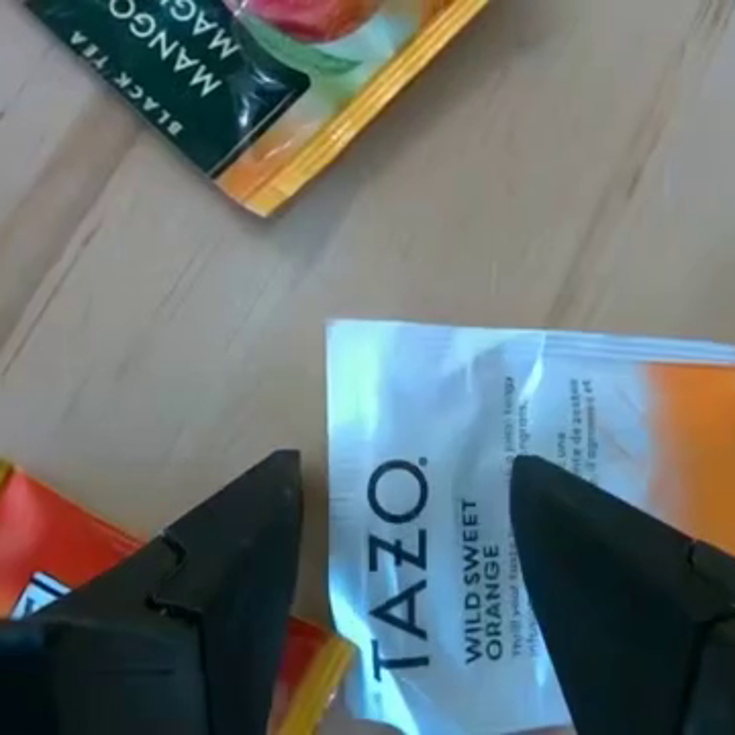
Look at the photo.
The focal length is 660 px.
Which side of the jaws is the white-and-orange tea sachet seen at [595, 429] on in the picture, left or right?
right
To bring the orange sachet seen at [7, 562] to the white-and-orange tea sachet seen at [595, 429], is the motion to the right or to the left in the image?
right
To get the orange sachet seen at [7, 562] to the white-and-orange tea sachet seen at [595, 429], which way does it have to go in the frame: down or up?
up
